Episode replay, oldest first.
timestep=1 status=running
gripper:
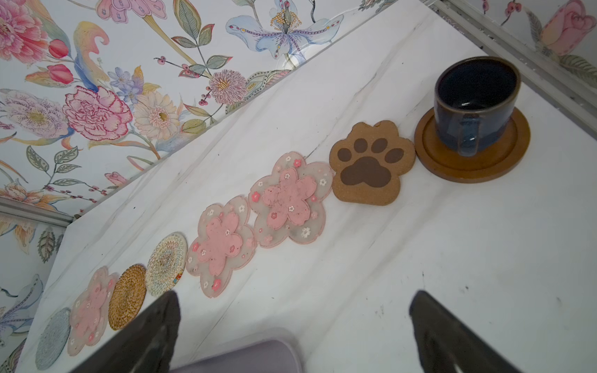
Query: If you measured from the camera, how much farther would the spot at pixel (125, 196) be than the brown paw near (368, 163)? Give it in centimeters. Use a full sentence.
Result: The difference in camera distance, the spot at pixel (125, 196) minus the brown paw near (368, 163), is 30.5 centimeters.
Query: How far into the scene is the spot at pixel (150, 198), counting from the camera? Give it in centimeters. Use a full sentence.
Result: The estimated depth of the spot at pixel (150, 198) from the camera is 56.9 centimeters.
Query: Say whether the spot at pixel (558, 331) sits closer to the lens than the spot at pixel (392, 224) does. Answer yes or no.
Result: yes
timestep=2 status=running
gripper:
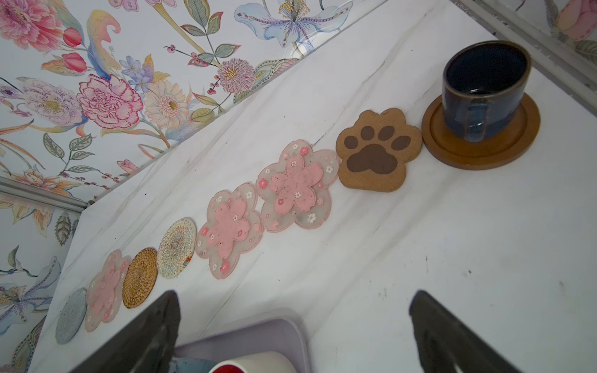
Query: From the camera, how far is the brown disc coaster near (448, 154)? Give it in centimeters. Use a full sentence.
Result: Judging by eye, the brown disc coaster near (448, 154) is 27.8 centimeters from the camera.
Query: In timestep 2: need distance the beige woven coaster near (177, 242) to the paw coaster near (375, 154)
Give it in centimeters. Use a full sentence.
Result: A straight line from the beige woven coaster near (177, 242) to the paw coaster near (375, 154) would be 39.9 centimeters long.
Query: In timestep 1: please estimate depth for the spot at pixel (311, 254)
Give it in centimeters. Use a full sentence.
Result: The estimated depth of the spot at pixel (311, 254) from the camera is 32.4 centimeters.
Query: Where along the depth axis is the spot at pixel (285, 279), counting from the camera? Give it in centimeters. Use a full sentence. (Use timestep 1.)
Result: From where the picture was taken, the spot at pixel (285, 279) is about 33.0 centimeters away.
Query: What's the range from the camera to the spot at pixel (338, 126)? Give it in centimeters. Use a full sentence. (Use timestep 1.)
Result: The estimated depth of the spot at pixel (338, 126) from the camera is 38.4 centimeters.
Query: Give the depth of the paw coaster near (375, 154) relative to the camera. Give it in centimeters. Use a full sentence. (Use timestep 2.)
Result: The distance from the camera to the paw coaster near (375, 154) comes out to 32.6 centimeters.
